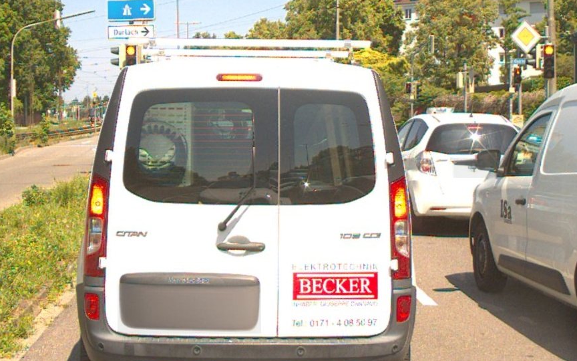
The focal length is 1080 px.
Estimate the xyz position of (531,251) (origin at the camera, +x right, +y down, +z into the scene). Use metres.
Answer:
(1.86, 0.52, 8.38)

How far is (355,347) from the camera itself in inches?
209

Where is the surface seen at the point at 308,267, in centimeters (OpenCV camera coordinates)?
(9, 40, 524)

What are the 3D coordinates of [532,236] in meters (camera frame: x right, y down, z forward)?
(1.86, 0.41, 8.34)

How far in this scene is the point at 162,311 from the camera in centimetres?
525

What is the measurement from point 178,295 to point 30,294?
3155 millimetres

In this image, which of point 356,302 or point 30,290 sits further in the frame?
point 30,290

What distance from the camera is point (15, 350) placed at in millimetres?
6790

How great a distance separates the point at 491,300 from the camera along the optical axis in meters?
9.24

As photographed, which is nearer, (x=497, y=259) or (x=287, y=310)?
(x=287, y=310)

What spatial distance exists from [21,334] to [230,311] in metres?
2.43

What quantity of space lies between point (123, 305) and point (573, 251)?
3502mm

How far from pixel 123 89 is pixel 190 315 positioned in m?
1.10

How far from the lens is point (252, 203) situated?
17.2 feet

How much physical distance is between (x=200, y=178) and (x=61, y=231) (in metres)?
4.99

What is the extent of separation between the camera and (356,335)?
17.5 feet

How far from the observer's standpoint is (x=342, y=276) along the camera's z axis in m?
5.33

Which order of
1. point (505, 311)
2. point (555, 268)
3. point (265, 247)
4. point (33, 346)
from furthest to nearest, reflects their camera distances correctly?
point (505, 311) > point (555, 268) > point (33, 346) > point (265, 247)

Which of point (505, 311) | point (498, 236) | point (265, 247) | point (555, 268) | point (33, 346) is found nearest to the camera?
point (265, 247)

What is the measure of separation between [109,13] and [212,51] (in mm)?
21038

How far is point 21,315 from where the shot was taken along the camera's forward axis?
7.53 metres

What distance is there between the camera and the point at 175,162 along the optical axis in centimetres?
561

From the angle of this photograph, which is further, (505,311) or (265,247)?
(505,311)
